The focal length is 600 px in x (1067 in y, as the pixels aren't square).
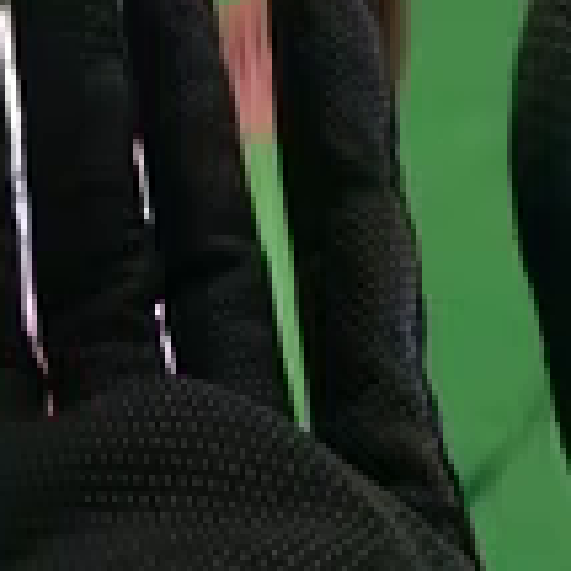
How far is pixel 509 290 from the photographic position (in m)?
1.48

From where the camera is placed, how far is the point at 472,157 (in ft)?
4.71

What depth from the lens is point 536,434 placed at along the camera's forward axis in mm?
1492

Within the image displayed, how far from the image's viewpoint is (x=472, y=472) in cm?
146.2

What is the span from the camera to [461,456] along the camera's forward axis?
146.0 cm

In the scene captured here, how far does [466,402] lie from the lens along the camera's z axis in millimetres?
1465
